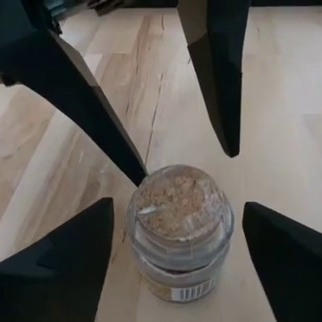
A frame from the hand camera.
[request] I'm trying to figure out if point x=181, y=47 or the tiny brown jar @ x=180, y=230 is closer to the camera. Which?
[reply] tiny brown jar @ x=180, y=230
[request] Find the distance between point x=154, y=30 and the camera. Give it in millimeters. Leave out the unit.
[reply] 296
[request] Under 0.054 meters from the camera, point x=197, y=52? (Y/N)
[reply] N
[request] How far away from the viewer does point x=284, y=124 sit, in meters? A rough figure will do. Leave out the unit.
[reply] 0.20
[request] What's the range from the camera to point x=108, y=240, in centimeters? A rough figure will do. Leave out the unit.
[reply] 9
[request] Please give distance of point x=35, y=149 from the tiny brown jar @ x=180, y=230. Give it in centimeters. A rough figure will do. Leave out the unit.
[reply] 14
